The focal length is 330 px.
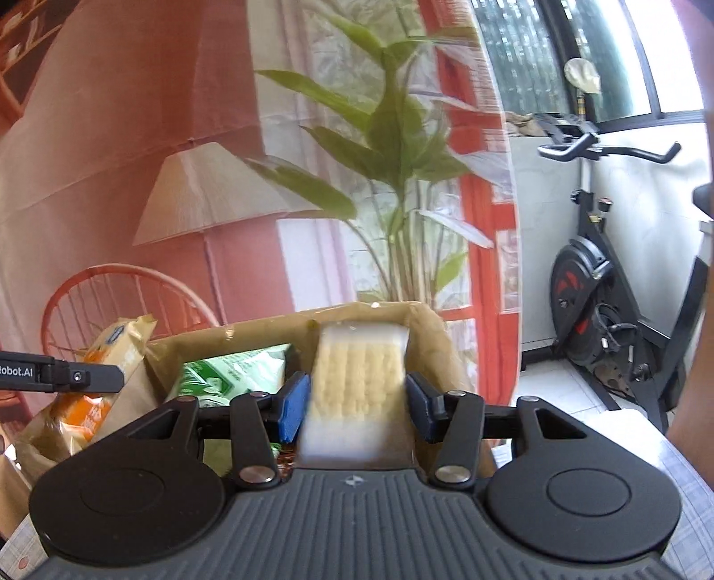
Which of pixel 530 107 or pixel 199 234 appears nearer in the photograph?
pixel 199 234

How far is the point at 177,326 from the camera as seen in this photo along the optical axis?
1.496ft

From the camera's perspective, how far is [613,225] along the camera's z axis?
35.94 inches

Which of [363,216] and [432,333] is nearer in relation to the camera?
[432,333]

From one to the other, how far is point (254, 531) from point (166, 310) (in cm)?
48.2

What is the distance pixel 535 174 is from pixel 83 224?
1553 mm

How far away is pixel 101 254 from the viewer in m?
0.40

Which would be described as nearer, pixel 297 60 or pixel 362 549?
pixel 362 549

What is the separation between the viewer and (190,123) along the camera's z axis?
0.38 m

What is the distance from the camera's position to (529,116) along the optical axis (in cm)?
119.0

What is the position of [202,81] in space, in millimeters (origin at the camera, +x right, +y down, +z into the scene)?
(-212, -306, 367)

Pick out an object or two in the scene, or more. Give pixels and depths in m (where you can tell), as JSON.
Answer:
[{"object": "exercise bike", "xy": [616, 304]}, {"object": "open brown paper bag", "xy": [429, 330], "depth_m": 0.220}, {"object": "clear cracker pack", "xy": [357, 384]}, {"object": "green snack packet", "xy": [232, 370], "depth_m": 0.230}]

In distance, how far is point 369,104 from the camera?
1.377 feet

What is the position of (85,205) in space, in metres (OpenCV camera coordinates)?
(-0.409, -0.143, 0.376)

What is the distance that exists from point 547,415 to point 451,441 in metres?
0.03

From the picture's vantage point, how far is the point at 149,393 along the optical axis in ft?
0.93

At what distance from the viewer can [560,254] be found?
3.781ft

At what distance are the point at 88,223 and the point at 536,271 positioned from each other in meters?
1.57
